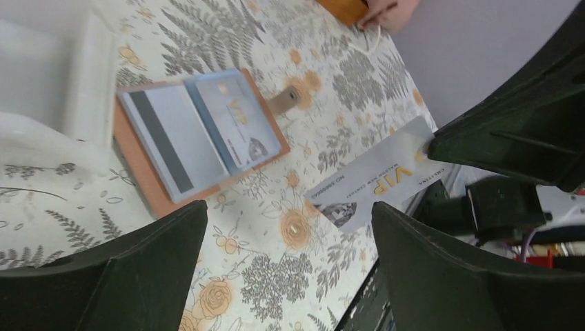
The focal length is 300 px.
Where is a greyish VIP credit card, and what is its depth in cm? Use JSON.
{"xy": [376, 183], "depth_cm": 18.9}
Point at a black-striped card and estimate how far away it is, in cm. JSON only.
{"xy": [165, 138], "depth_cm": 23.4}
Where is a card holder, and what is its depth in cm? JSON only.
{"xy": [140, 176], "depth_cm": 21.7}
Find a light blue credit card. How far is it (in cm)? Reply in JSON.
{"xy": [238, 127], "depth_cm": 28.0}
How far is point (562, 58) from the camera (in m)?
0.16
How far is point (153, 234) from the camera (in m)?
0.10
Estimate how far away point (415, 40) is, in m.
0.65
